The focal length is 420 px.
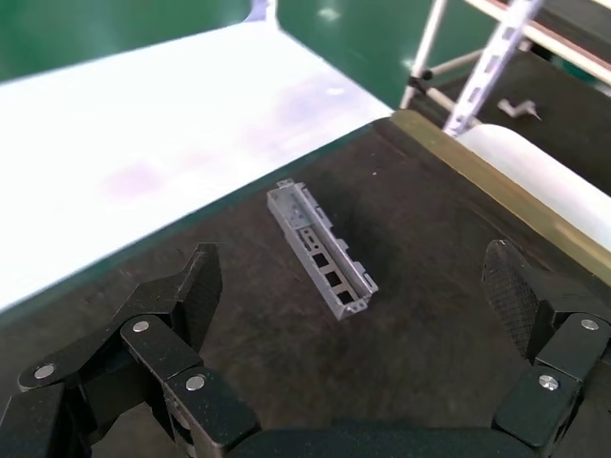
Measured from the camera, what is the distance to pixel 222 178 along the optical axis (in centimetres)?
51.7

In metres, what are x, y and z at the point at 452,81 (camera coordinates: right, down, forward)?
(0.449, -0.449, 1.241)

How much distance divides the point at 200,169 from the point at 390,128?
23.5 centimetres

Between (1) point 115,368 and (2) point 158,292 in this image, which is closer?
(1) point 115,368

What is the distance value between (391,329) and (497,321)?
0.300ft

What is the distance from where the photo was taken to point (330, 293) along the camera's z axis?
0.323 m

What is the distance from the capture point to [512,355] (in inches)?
12.33

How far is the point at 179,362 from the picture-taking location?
3.62 inches

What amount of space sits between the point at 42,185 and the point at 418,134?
1.320ft

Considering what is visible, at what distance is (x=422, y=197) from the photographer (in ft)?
1.359

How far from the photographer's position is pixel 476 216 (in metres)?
0.405

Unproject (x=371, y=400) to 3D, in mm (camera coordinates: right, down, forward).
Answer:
(46, 119, 284)

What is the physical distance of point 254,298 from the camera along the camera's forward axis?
32.4 centimetres

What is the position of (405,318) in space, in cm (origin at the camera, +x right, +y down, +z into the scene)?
(8.0, 7.1, 32.7)

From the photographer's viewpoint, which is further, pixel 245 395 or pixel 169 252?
pixel 169 252

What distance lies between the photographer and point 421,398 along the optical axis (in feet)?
0.943

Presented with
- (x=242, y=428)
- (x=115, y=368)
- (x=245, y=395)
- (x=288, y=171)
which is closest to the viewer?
(x=242, y=428)

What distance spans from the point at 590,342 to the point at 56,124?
56.3 centimetres

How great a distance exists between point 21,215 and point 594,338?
0.470m

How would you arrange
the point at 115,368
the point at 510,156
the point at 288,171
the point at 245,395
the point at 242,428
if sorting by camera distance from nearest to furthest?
the point at 242,428 → the point at 115,368 → the point at 245,395 → the point at 288,171 → the point at 510,156

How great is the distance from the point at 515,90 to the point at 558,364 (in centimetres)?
143.4

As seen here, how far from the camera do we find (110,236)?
0.425 m

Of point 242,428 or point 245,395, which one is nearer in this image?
point 242,428
